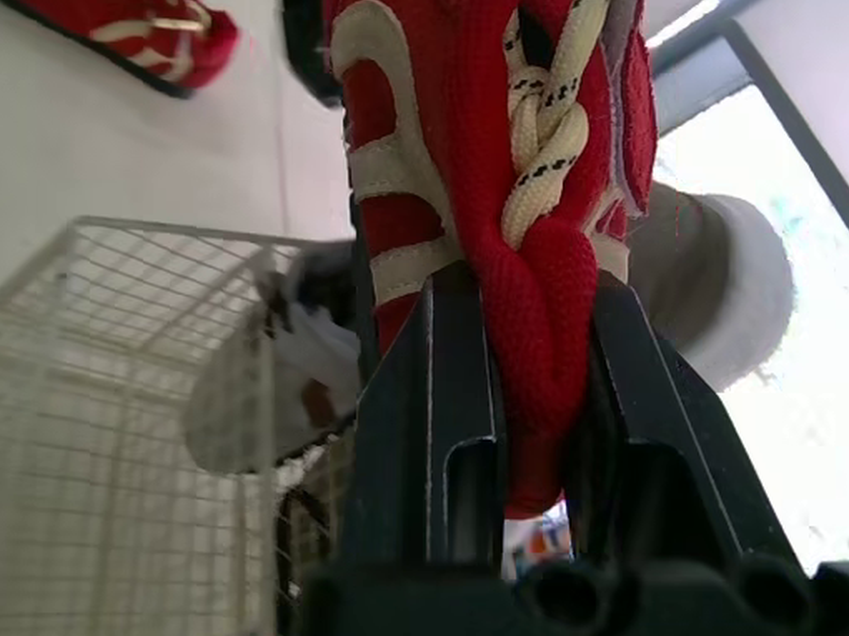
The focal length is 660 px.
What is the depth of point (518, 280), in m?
0.07
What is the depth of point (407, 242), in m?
0.09
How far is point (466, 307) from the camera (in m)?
0.07
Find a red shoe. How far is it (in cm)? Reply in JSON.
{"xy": [505, 127], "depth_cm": 8.1}
